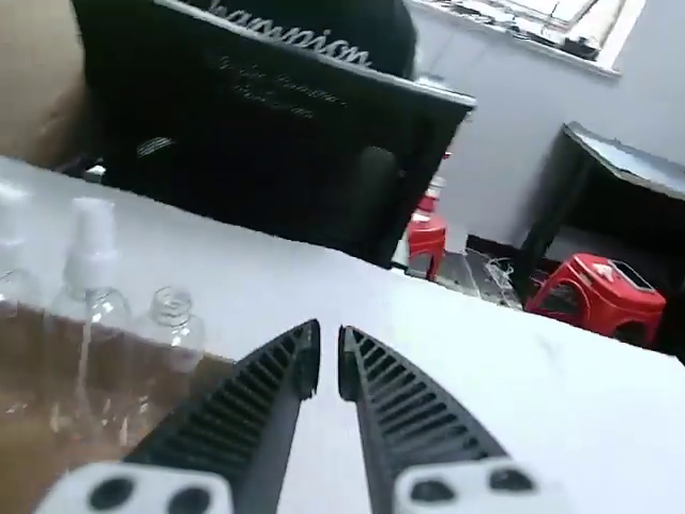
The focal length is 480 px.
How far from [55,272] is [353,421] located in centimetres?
27.0

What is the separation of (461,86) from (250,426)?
85.68 inches

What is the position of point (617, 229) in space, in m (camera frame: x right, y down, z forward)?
(1.131, -0.119, 2.075)

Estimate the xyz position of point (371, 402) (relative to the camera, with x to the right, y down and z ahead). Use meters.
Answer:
(0.004, 0.030, 0.102)

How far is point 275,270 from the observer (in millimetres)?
494

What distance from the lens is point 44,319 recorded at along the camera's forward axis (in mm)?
252

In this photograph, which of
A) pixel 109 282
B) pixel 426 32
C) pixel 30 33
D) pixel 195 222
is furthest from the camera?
pixel 426 32

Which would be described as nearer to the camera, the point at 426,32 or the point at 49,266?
the point at 49,266

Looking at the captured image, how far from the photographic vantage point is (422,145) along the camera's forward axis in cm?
56.3

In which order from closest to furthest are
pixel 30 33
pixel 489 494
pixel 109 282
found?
pixel 489 494 < pixel 109 282 < pixel 30 33

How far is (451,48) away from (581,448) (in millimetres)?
1907

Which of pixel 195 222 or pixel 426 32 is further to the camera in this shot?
pixel 426 32

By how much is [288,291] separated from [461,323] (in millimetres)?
192

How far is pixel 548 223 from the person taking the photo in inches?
81.89

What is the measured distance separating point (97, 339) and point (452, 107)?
416mm

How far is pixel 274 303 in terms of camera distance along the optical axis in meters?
0.450

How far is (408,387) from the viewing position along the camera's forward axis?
0.346ft

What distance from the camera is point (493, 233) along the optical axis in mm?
2371

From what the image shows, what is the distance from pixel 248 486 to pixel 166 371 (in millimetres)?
217

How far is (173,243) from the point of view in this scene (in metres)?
0.477

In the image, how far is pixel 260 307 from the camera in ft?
1.441

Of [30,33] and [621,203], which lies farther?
[621,203]

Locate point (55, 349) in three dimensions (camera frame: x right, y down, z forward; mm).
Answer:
(-161, 50, 262)
